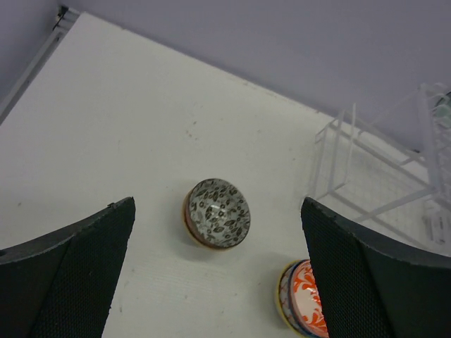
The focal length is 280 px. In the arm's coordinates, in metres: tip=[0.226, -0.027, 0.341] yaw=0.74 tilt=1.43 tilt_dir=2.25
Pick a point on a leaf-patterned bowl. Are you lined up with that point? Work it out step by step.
Leaf-patterned bowl: pixel (216, 208)
Going straight down, the gripper lands at: (136, 299)
Offset right in the picture ≈ 0.111 m
Offset up in the picture ≈ 0.154 m
Picture right, in the arm's axes = (cos(yaw), sin(yaw)) = (cos(0.74), sin(0.74)) = (0.738, 0.674)
Picture up, in the arm's axes = (-sin(yaw), cos(yaw)) = (-0.674, 0.738)
Move = offset right × picture right + offset up × picture up = 0.111 × (0.738, 0.674) + 0.154 × (-0.674, 0.738) = (-0.022, 0.188) m
Target = tip + move = (0.226, -0.027) + (-0.022, 0.188) = (0.204, 0.161) m
Distance to move = √((-0.022)² + 0.188²) = 0.189 m
Lined up (within 0.02 m)? 0.189 ≥ 0.02, so no
